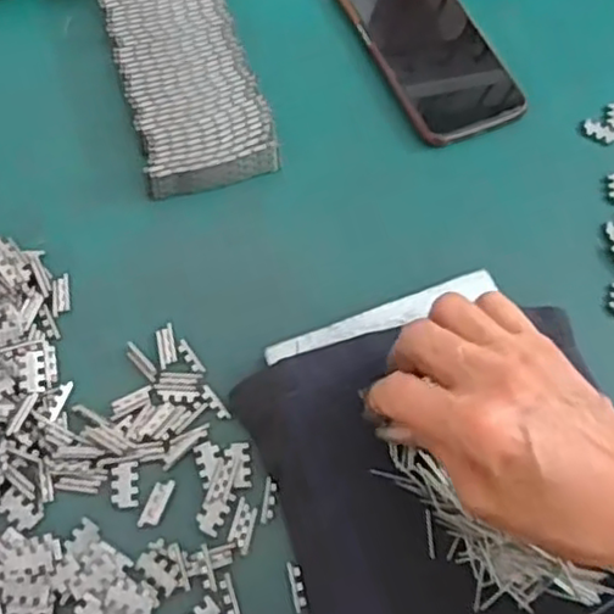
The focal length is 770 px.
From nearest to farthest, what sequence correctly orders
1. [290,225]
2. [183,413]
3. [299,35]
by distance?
[183,413] → [290,225] → [299,35]

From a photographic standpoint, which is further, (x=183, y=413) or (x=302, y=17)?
(x=302, y=17)

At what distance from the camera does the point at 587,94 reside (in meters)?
0.512

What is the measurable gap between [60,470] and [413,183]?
0.851ft

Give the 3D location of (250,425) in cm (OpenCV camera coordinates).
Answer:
(-3.0, 5.8, 40.8)

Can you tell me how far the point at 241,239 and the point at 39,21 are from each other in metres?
0.215

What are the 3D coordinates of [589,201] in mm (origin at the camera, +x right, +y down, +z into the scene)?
(174, -68, 485)

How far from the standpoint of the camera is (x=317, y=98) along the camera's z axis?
488mm

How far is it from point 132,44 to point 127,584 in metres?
0.305

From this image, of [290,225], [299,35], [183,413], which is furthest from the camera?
[299,35]

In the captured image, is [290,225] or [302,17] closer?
[290,225]

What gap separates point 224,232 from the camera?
0.450 m

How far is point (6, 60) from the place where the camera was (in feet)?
1.603

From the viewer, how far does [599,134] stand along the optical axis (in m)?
0.501

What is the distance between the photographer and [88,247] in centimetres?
43.7

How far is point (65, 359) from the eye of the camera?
411mm

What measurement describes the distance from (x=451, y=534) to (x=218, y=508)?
0.113 metres

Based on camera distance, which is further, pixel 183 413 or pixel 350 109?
pixel 350 109

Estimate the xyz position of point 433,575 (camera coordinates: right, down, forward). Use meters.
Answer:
(0.058, 0.122, 0.387)

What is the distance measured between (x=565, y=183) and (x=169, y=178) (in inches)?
9.73

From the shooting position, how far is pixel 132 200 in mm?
452

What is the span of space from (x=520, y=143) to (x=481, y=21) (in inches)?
3.60

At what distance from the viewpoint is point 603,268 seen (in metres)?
0.468
